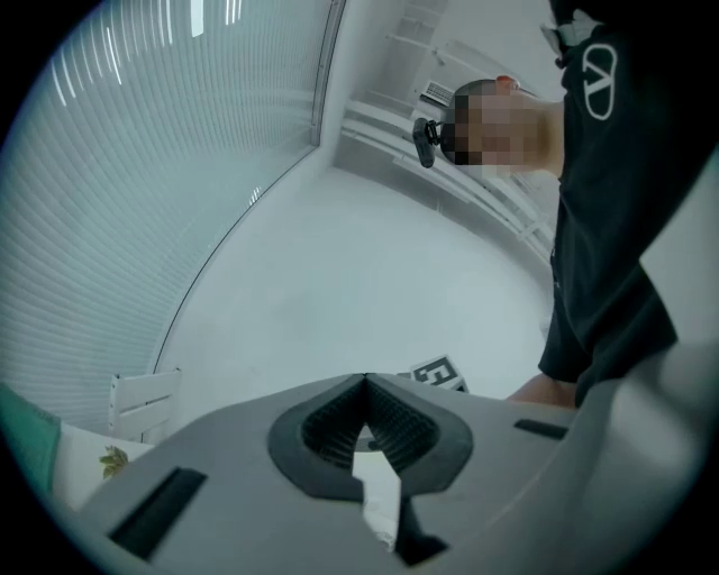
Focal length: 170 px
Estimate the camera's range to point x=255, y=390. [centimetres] 67 centimetres
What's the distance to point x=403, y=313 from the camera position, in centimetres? 103 centimetres
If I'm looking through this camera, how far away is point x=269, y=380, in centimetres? 71 centimetres
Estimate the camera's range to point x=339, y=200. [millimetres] 1288 millimetres
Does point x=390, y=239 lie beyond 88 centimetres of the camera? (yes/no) yes
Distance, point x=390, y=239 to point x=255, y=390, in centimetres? 127 centimetres
